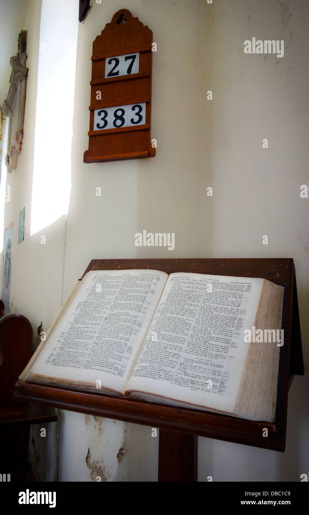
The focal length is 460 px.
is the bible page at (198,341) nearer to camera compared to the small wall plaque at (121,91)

yes

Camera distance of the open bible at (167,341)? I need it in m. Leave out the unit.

1.044

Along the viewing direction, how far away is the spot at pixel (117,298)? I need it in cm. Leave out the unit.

123.8

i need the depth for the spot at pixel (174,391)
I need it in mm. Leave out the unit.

945

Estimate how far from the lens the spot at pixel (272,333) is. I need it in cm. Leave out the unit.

100.1

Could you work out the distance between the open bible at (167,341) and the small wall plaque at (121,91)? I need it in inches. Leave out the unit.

42.8

